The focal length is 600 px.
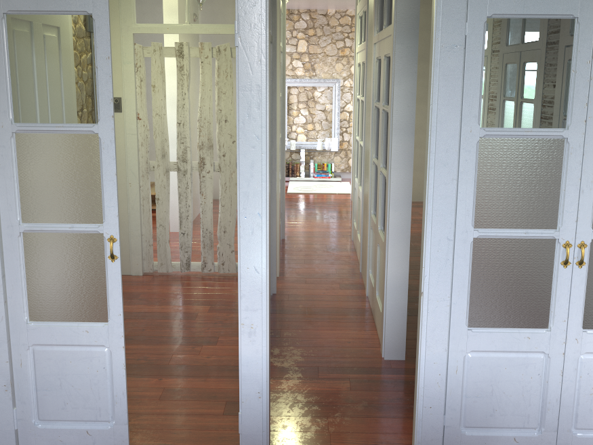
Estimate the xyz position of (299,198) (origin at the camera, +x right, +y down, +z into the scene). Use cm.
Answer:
(5, -37, 919)

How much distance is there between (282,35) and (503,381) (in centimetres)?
466

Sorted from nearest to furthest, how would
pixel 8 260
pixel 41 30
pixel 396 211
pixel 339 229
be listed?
pixel 41 30 → pixel 8 260 → pixel 396 211 → pixel 339 229

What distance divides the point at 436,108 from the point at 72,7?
60.4 inches

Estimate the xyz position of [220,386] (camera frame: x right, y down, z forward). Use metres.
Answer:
(-0.45, 0.97, 3.65)

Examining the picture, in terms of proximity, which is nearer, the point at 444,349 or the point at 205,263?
the point at 444,349

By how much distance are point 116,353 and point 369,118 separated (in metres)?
3.07

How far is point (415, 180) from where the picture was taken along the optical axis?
8944mm

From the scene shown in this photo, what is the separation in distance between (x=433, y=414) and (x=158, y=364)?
190cm

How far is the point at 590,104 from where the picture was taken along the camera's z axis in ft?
7.95

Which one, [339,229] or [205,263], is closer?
[205,263]

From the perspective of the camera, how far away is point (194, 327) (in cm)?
449

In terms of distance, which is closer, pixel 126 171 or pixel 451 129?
pixel 451 129

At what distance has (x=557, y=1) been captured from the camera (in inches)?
91.8

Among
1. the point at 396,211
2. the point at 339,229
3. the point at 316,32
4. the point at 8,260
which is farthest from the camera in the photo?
the point at 316,32

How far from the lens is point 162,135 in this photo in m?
5.35

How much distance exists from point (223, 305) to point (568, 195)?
3.06 metres

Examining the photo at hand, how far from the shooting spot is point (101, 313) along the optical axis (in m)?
2.70

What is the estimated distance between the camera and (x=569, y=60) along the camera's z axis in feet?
7.87

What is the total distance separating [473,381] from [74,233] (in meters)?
1.88

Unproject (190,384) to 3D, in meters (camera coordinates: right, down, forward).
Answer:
(-0.63, 0.97, 3.67)

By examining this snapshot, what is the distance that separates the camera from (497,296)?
2.64 m

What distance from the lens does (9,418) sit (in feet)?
9.20
